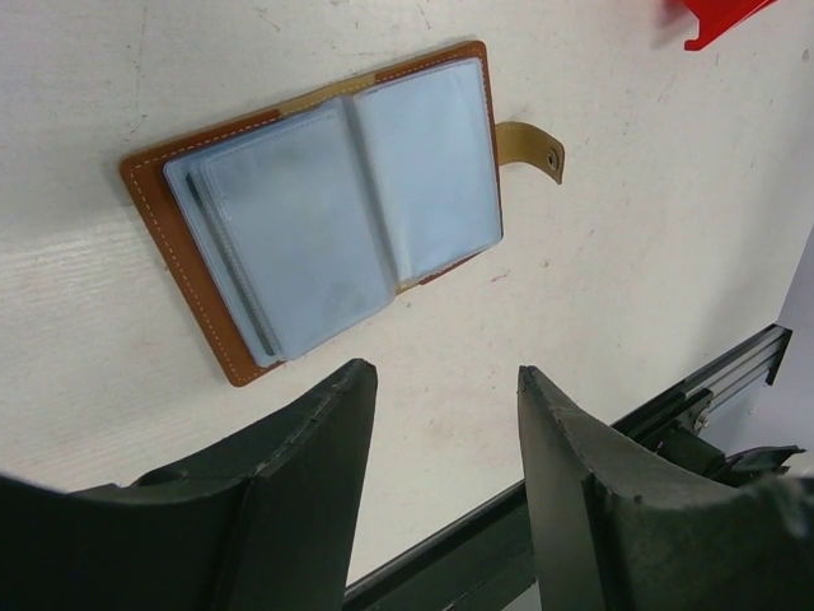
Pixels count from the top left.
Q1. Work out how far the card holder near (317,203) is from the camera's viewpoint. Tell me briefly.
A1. 21.9 cm or so.

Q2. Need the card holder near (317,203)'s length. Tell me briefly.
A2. Roughly 14.8 cm at its longest.

